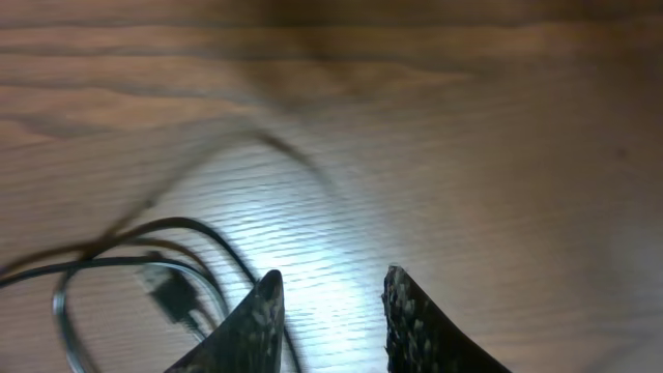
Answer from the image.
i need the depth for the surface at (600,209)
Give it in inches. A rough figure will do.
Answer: 7
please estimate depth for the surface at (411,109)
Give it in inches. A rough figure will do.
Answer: 6
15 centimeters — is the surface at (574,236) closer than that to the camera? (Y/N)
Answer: N
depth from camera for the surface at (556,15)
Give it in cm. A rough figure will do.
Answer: 16
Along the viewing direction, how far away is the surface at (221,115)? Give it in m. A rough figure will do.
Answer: 0.16
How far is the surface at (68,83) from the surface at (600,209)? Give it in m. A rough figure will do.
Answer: 0.28
